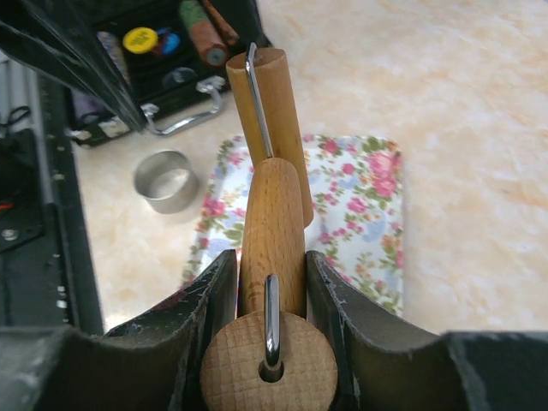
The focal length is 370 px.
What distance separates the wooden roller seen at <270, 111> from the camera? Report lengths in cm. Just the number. 17.6
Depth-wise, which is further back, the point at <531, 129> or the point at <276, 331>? point at <531, 129>
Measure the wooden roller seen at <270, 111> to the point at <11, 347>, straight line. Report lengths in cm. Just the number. 15.5
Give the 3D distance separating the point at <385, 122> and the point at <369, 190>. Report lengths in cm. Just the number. 10.5
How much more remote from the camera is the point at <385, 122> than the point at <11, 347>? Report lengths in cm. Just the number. 42.4
